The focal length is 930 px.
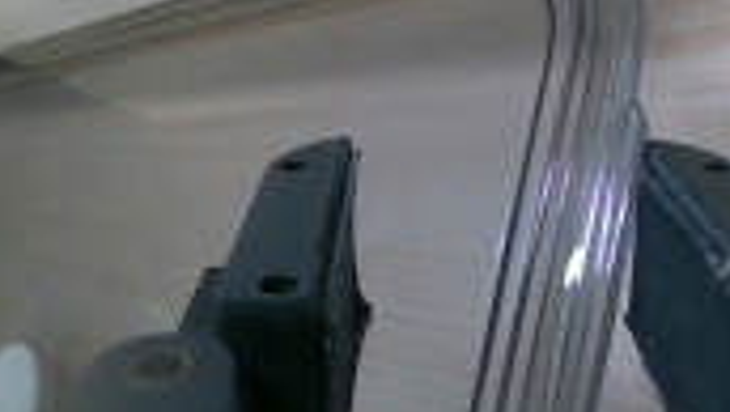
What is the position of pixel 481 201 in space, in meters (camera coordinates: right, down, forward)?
(0.018, -0.001, 0.137)

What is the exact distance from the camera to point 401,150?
0.163 m

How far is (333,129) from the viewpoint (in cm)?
17.9

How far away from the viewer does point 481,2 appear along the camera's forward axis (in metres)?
0.159

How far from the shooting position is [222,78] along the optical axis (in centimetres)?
21.2

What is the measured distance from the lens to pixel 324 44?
0.188 meters

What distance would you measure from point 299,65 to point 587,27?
0.256 feet

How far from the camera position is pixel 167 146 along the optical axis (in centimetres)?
22.0

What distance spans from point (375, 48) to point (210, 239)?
5.4 centimetres

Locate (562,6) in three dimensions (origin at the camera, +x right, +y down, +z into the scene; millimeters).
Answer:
(30, -30, 137)

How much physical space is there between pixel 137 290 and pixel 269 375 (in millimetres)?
141

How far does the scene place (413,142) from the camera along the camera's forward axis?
16.1 centimetres

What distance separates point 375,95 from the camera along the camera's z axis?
172 mm

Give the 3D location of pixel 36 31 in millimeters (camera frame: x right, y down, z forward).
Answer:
(-99, -53, 283)

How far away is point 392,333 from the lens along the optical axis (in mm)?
142
